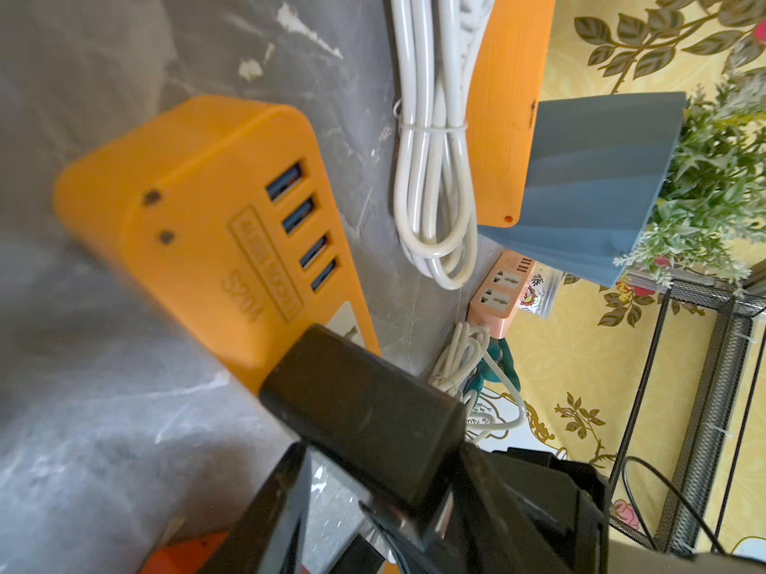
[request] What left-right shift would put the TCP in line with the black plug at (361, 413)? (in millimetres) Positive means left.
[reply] 4
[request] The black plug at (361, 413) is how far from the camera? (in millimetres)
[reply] 82
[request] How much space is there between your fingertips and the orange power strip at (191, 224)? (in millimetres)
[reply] 78
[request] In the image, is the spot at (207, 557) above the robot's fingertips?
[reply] no
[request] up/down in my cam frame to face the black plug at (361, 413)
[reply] up
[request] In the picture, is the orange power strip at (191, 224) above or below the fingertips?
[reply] above
